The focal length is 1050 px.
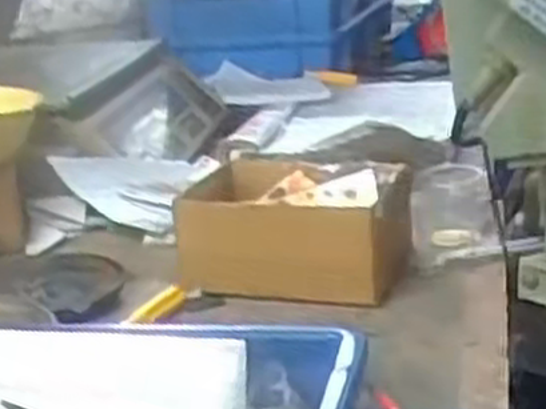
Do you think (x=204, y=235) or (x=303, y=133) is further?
(x=303, y=133)

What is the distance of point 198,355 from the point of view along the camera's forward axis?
504mm

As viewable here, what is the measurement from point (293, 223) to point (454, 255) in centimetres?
15.7

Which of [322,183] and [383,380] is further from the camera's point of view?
[322,183]

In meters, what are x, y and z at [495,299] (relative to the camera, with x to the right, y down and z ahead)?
(0.149, 0.064, 0.717)

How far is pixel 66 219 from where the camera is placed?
87.7 cm

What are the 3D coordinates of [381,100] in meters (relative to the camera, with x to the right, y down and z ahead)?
(0.128, -0.123, 1.274)

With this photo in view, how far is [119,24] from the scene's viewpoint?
1.365 m

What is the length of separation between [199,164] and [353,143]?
11.73 inches

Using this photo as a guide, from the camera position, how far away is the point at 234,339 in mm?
509

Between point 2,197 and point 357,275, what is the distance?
31.8cm

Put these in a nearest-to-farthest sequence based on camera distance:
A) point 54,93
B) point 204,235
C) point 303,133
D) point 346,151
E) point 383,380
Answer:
point 383,380 → point 204,235 → point 346,151 → point 303,133 → point 54,93

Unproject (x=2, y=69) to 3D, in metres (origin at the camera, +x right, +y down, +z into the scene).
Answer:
(-0.308, -0.153, 1.187)

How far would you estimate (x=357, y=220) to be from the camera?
689 millimetres

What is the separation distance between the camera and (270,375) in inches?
19.78

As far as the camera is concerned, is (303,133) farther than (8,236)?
Yes

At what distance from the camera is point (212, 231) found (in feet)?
2.320

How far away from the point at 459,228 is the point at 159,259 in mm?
234

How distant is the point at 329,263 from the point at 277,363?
0.205m

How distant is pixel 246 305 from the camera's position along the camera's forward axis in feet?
2.408

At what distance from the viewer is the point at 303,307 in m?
0.727

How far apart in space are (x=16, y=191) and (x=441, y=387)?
16.48 inches

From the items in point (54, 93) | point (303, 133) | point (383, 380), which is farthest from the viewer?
point (54, 93)
